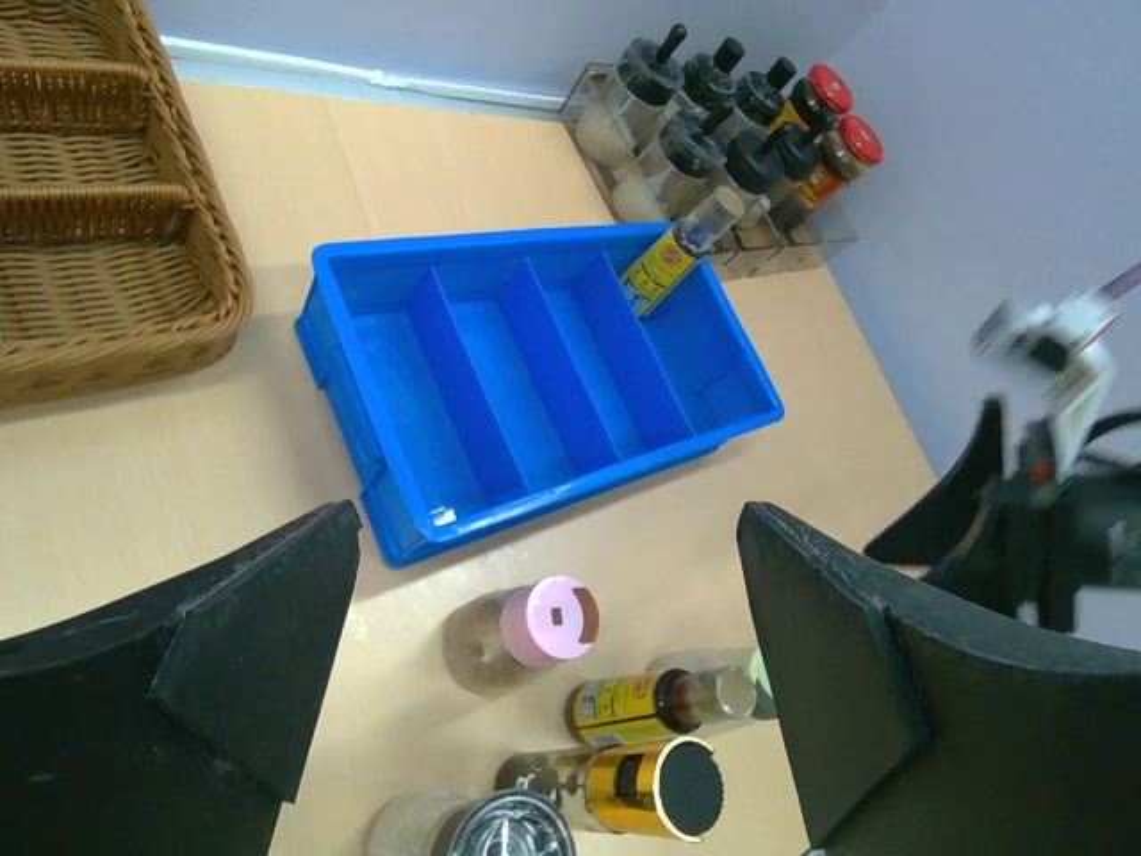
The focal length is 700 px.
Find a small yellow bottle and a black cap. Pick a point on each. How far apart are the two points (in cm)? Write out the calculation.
Small yellow bottle: at (664, 266), depth ≈ 58.7 cm
Black cap: at (755, 168), depth ≈ 67.6 cm
Difference in the image plane ≈ 15.5 cm
Depth difference = 67.6 - 58.7 = 8.9 cm
Distance = √(difference in the image plane² + depth difference²) = √(15.5² + 8.9²) = 17.9 cm
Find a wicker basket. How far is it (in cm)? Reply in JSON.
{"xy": [125, 280], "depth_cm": 43.2}
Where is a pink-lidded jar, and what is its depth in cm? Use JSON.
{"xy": [512, 633], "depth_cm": 38.4}
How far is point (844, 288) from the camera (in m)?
0.895
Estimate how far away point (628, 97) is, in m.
0.659
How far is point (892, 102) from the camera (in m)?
0.816
